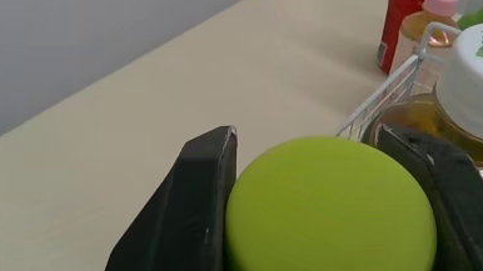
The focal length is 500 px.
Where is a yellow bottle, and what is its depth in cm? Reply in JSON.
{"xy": [332, 230], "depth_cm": 6.9}
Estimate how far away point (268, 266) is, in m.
0.065
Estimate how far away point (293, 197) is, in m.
0.073
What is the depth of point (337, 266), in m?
0.065
